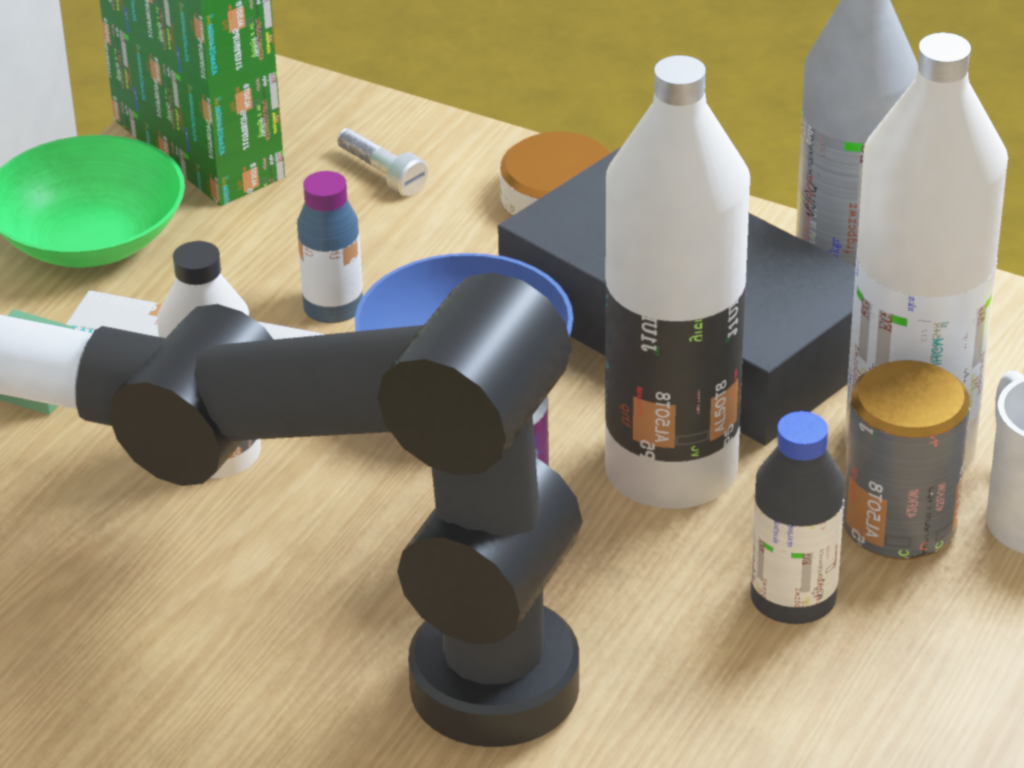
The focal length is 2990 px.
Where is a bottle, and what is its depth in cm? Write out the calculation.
Pixel: (797, 524)
Endpoints: (754, 515), (841, 520)
Apparent size = sqrt((841 - 754)^2 + (520 - 515)^2) = 87 px
Actual size: about 5.3 cm
Depth = focal length * actual size / apparent size = 2990 * 5.3 / 87 = 182.1 cm
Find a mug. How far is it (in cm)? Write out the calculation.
Pixel: (1008, 464)
Endpoints: (1005, 374), (1005, 544)
Apparent size = 544 - 374 = 170 px
Actual size: about 11.0 cm
Depth = focal length * actual size / apparent size = 2990 * 11.0 / 170 = 193.5 cm
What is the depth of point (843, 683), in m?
1.823
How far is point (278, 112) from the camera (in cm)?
220.6
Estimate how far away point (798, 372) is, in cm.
198.5
